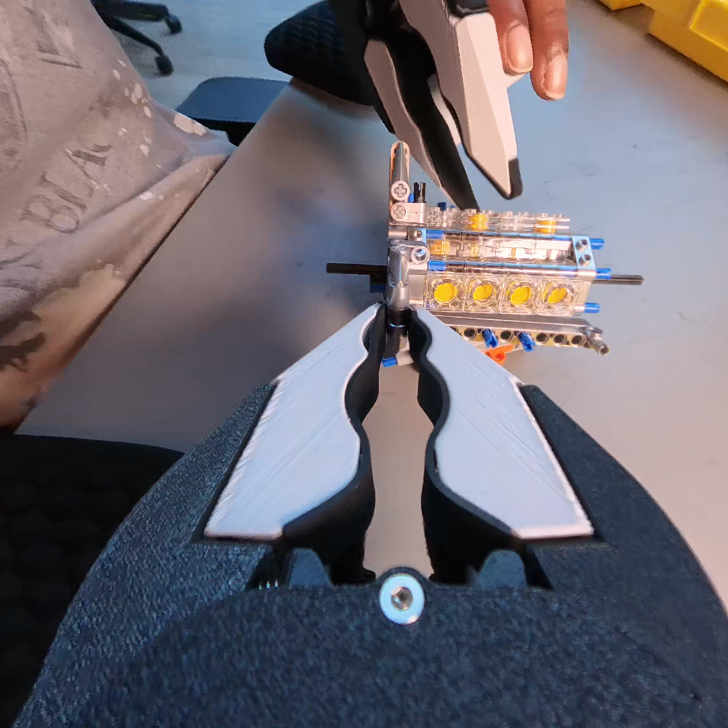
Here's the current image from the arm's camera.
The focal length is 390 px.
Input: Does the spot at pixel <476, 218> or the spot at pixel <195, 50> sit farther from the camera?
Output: spot at pixel <195, 50>
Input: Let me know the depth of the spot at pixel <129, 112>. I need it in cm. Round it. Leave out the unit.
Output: 27
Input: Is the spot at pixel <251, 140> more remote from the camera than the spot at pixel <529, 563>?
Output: yes
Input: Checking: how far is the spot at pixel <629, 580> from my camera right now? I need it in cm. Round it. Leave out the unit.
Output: 5
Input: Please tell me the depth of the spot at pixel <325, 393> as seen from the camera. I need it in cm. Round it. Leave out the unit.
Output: 10
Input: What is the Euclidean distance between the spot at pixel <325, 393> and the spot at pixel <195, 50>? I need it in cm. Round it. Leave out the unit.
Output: 240
